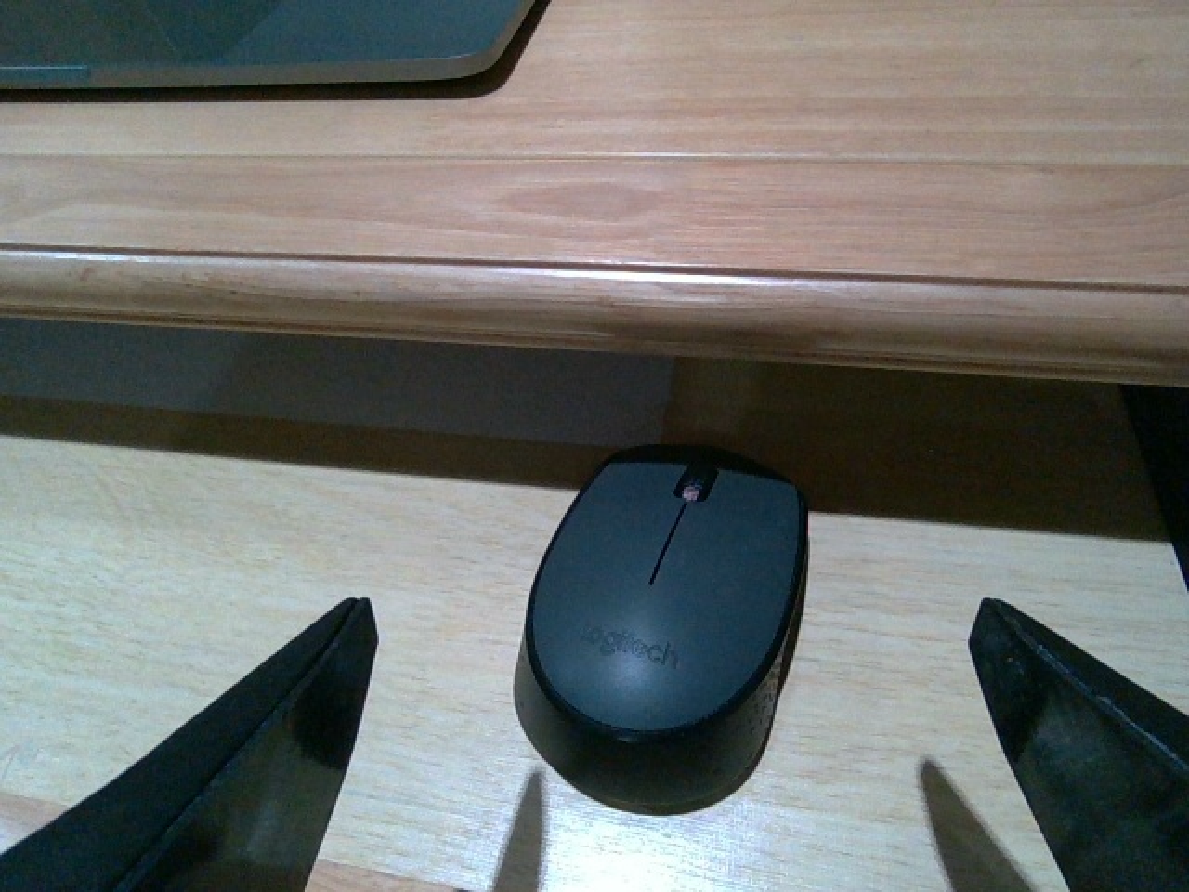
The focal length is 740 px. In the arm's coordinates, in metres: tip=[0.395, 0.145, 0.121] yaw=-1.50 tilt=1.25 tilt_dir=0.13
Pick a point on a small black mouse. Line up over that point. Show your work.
Small black mouse: at (669, 625)
Going straight down, the gripper lands at: (685, 772)
Gap right in the image ≈ -0.001 m
Gap up in the image ≈ 0.027 m
Image right, in the arm's axes = (cos(yaw), sin(yaw)) = (cos(-1.50), sin(-1.50)) = (0.071, -0.997)
Image up, in the arm's axes = (-sin(yaw), cos(yaw)) = (0.997, 0.071)
Move = gap right · image right + gap up · image up = -0.001 · (0.071, -0.997) + 0.027 · (0.997, 0.071) = (0.027, 0.003) m
Target = tip + move = (0.395, 0.145) + (0.027, 0.003) = (0.422, 0.148) m
Length of the move = √(0.027² + 0.003²) = 0.027 m
Already lined up (within 0.02 m)? 0.027 ≥ 0.02, so no
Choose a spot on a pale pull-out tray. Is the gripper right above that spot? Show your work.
Pale pull-out tray: at (223, 595)
Going straight down, the gripper lands at: (685, 772)
Gap right in the image ≈ -0.128 m
Gap up in the image ≈ 0.057 m
Image right, in the arm's axes = (cos(yaw), sin(yaw)) = (cos(-1.50), sin(-1.50)) = (0.071, -0.997)
Image up, in the arm's axes = (-sin(yaw), cos(yaw)) = (0.997, 0.071)
Move = gap right · image right + gap up · image up = -0.128 · (0.071, -0.997) + 0.057 · (0.997, 0.071) = (0.048, 0.132) m
Target = tip + move = (0.395, 0.145) + (0.048, 0.132) = (0.443, 0.277) m
Length of the move = √(0.048² + 0.132²) = 0.140 m
Lined up (within 0.02 m)? 0.140 ≥ 0.02, so no
